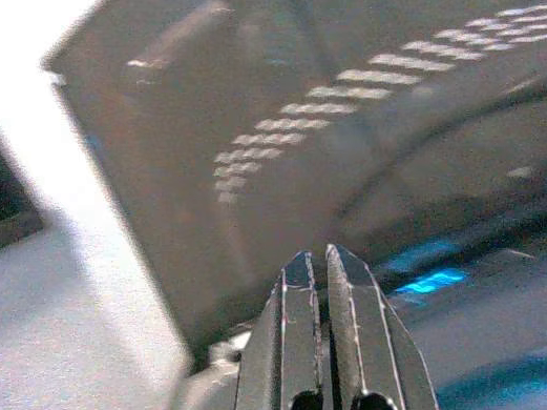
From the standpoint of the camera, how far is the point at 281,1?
30.2 cm

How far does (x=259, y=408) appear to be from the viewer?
6.8cm

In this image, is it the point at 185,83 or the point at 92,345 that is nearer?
the point at 185,83

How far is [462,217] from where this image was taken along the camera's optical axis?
31.5 centimetres

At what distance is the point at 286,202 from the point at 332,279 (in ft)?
0.766

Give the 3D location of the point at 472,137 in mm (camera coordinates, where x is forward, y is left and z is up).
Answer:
(301, -140, 48)

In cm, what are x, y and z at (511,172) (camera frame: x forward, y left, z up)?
(30.4, -16.9, 2.3)

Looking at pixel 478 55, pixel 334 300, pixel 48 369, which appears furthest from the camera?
pixel 48 369

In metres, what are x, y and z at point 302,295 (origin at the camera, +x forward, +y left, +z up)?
(0.086, -0.006, -0.018)

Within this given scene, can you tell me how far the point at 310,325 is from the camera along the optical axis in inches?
3.12

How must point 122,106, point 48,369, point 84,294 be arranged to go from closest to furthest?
1. point 122,106
2. point 48,369
3. point 84,294

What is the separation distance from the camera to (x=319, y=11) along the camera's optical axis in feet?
0.976

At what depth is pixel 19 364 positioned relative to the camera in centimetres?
40.3

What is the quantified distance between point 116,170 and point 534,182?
31.7 centimetres

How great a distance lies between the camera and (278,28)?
0.304 meters

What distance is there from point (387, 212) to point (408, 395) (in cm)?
26.1

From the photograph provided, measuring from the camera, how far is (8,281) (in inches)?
17.14

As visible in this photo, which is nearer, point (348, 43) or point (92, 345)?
point (348, 43)

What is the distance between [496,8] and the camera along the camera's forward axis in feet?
0.908

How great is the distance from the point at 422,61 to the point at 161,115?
0.195 m

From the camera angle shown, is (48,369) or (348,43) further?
(48,369)

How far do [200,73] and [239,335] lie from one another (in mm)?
207

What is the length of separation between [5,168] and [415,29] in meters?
0.467
